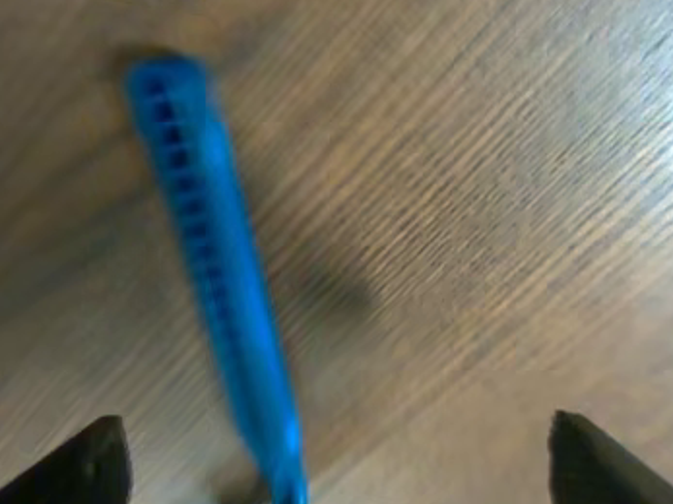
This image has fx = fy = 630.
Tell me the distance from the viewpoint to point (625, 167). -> I'd estimate 11.8cm.
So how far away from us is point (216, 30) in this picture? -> I'd say 10.9cm.
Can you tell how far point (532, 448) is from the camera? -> Roughly 14.4cm.
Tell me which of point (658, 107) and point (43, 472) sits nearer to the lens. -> That would be point (43, 472).
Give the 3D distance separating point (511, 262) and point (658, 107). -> ~3.9cm
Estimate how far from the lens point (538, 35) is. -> I'd say 10.9cm.
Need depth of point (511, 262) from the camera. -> I'd say 12.6cm.
